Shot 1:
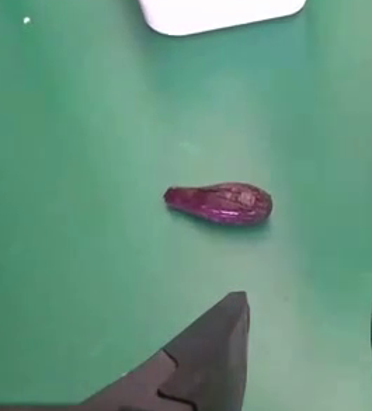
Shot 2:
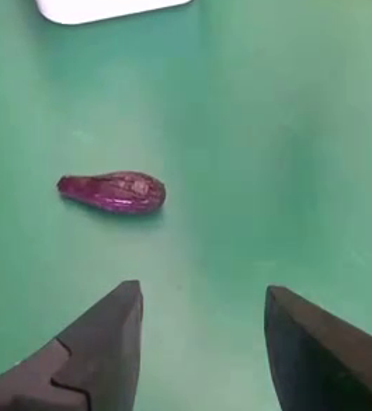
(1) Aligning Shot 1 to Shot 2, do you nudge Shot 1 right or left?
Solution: Left
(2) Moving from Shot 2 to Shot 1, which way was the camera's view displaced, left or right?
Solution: Left
